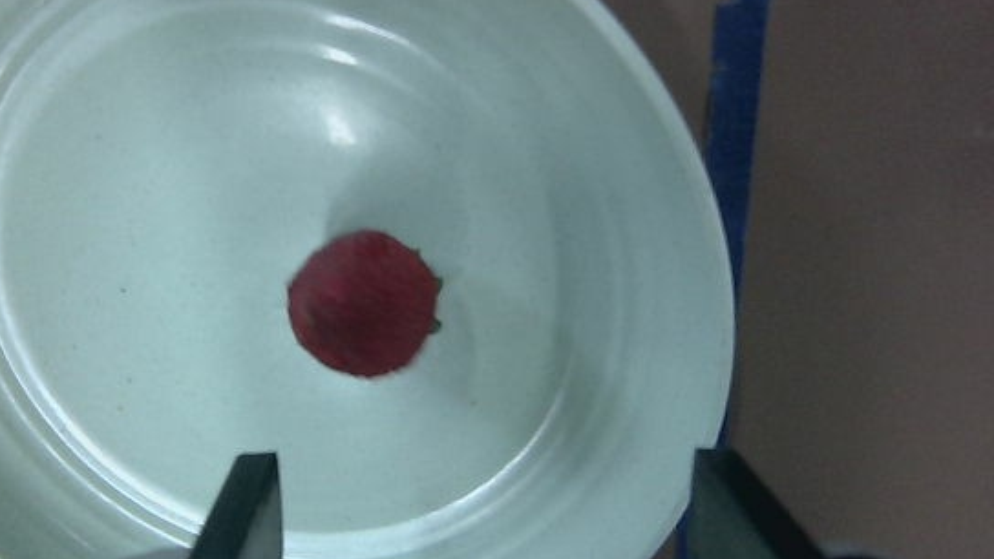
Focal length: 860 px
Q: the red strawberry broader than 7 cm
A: No.
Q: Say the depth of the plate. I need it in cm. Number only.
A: 17.9
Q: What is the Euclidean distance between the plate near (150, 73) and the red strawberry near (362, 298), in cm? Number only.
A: 6.4
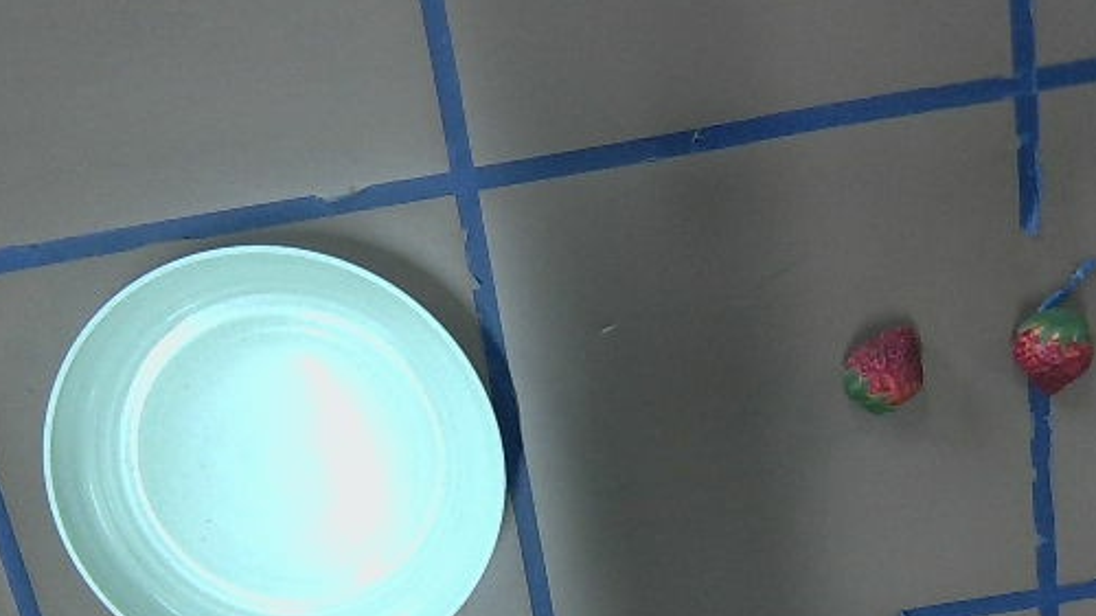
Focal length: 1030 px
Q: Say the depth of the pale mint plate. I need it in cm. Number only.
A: 45.7
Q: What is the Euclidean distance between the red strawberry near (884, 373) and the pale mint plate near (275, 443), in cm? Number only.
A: 26.6
